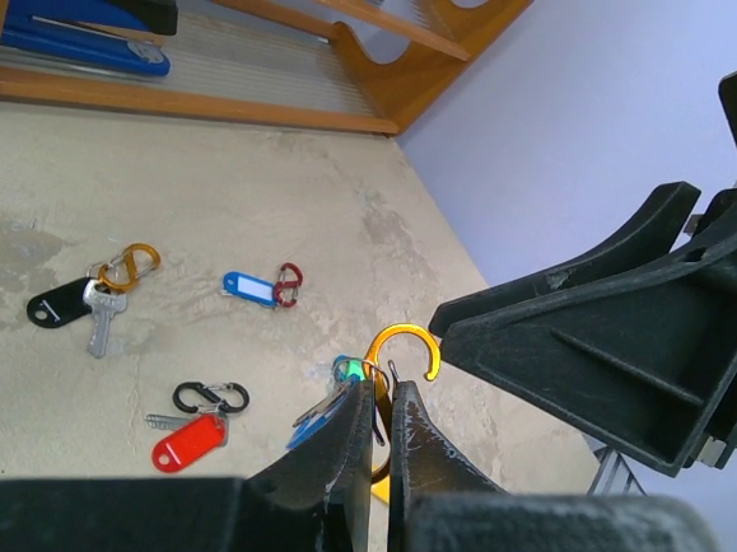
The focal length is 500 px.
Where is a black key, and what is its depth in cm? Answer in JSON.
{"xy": [54, 307], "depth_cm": 29.3}
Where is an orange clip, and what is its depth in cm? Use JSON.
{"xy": [405, 346], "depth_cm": 50.9}
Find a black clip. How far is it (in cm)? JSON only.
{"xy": [210, 397], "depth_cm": 33.1}
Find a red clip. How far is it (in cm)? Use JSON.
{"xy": [290, 282], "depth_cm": 43.1}
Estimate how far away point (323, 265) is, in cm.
48.2
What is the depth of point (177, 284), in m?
0.363
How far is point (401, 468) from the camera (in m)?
0.082
